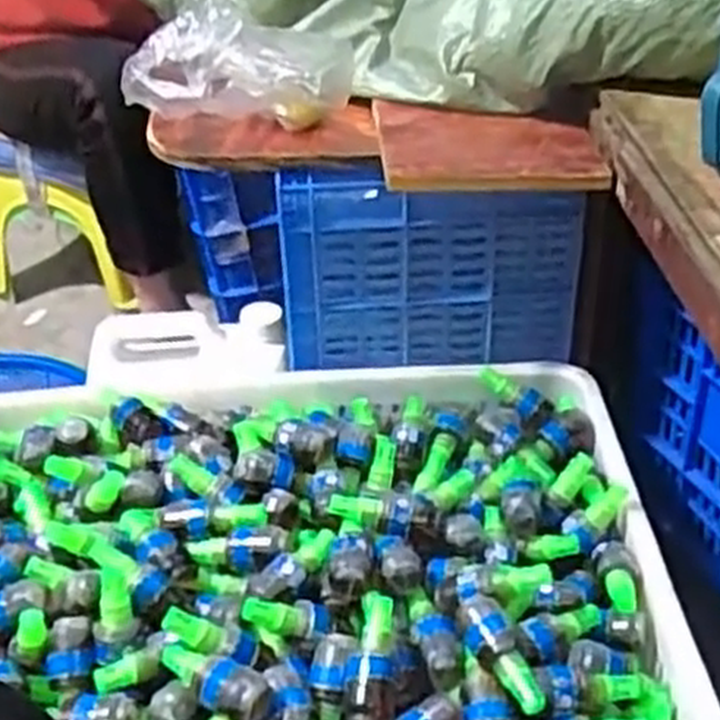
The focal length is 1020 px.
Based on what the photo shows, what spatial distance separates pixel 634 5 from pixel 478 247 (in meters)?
0.236

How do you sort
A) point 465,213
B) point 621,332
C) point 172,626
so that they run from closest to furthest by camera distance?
point 172,626
point 465,213
point 621,332

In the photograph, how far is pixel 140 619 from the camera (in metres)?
0.667

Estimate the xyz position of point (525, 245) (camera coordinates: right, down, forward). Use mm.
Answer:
(147, -101, 889)

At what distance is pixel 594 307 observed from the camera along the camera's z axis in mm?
934

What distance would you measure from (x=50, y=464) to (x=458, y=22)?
496 millimetres

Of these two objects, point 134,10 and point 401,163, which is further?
point 134,10

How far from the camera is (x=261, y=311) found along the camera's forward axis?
1.022m

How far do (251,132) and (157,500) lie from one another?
0.332 m

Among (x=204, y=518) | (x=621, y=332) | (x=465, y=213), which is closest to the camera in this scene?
(x=204, y=518)

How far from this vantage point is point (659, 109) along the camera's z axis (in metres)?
0.792

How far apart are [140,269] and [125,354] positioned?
315 millimetres

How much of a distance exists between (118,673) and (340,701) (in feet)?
0.461

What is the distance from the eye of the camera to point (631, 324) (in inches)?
36.77

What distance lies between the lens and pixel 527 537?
2.439 feet

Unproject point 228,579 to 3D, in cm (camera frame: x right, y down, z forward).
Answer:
(-9.2, 15.4, 71.9)

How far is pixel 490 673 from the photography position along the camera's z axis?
616 millimetres

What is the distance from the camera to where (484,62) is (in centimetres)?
85.7

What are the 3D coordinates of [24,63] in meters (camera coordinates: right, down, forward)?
(-0.424, -0.375, 1.314)

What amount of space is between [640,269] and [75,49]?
0.788 metres

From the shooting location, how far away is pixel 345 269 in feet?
2.949

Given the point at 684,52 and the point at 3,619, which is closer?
the point at 3,619

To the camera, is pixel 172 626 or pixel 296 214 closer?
pixel 172 626
